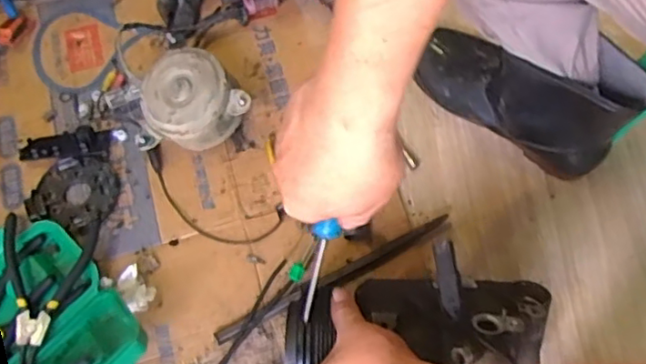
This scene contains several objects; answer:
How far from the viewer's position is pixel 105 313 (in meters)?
0.596

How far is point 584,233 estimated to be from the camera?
0.665 meters

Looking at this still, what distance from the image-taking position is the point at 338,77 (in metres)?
0.309

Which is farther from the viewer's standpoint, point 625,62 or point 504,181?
point 504,181

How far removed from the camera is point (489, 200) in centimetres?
67.3

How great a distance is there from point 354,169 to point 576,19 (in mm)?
299

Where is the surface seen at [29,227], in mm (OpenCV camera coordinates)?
(-309, 48, 637)

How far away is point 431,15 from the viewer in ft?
0.952

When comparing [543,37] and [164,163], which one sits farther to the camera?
[164,163]

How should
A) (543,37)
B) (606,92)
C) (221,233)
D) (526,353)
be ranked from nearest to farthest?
(526,353) < (543,37) < (606,92) < (221,233)

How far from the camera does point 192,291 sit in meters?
0.632

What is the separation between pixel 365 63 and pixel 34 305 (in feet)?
1.518

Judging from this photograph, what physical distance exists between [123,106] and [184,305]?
0.806 feet

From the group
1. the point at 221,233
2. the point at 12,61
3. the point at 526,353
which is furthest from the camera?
the point at 12,61

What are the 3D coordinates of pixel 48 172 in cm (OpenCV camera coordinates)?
(-30.7, -1.1, 67.7)

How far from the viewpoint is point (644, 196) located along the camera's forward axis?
677 millimetres

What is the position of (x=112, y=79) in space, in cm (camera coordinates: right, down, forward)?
(-25.2, -12.3, 72.4)

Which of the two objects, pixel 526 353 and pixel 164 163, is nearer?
pixel 526 353

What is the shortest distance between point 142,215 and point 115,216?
29mm

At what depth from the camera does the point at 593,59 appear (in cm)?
56.8

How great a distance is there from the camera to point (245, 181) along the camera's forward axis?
2.218 feet

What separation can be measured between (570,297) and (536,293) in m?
0.161

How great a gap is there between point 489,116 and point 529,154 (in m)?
0.070
